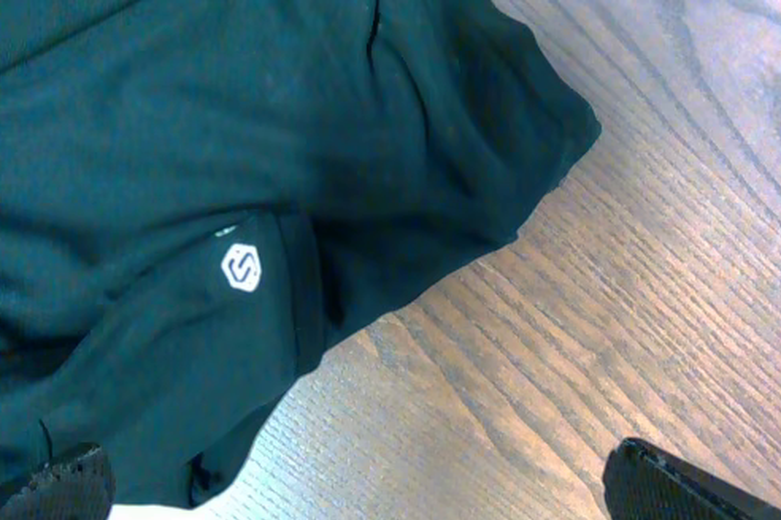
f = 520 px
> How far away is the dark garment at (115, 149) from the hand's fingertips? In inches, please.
7.9 inches in a straight line.
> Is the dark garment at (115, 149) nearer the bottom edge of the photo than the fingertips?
No.
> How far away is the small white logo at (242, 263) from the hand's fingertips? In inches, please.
5.2 inches in a straight line.
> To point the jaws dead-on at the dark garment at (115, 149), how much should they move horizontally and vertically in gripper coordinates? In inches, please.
Go 4.4 inches to the left and 1.0 inches up.
